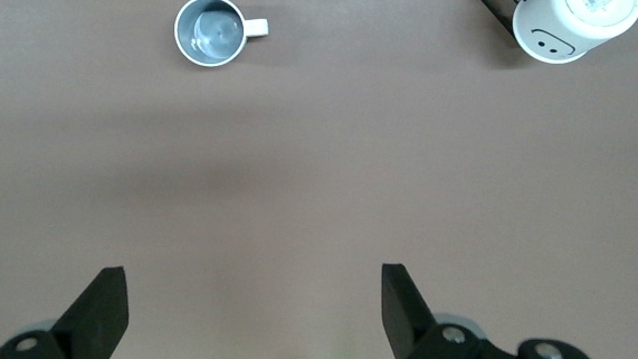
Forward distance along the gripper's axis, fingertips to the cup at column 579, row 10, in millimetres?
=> Approx. 277 millimetres
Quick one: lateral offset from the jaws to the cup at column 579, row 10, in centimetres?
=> Right 30.8 centimetres
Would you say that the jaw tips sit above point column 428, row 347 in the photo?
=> Yes
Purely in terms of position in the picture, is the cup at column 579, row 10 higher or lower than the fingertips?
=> Higher
